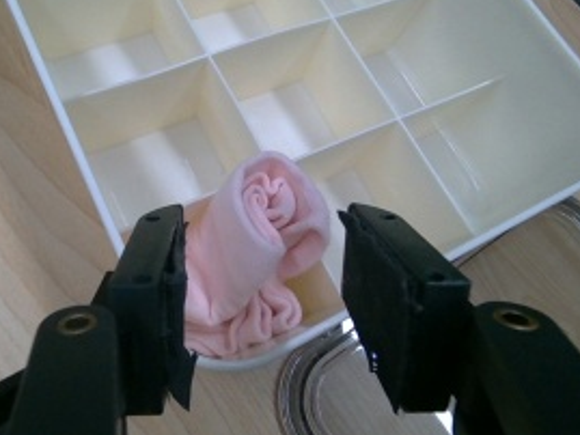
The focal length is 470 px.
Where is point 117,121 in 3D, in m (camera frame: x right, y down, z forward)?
(-0.076, -0.042, 0.198)

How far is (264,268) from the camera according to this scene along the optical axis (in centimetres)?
15.6

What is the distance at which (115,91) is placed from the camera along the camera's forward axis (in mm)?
178

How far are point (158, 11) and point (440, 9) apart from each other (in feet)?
0.463

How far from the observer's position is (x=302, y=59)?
23.7 centimetres

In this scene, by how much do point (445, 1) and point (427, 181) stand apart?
99 mm

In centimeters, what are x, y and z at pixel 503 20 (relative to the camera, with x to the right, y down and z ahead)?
(9.4, -8.8, 22.1)

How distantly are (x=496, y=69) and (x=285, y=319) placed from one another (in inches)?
6.16

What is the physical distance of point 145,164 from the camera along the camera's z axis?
8.59 inches

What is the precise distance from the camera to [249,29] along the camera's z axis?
25.9cm

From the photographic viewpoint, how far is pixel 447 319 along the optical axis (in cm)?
7.5

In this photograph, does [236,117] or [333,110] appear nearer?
[236,117]

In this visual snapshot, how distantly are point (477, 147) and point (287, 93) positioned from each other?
101 millimetres

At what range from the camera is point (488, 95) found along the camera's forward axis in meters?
0.239

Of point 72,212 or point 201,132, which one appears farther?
point 201,132

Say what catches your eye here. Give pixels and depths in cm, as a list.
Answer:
- rolled pink cloth (266,203): 17.0 cm

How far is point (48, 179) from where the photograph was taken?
20.5cm

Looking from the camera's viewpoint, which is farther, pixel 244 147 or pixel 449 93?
pixel 449 93
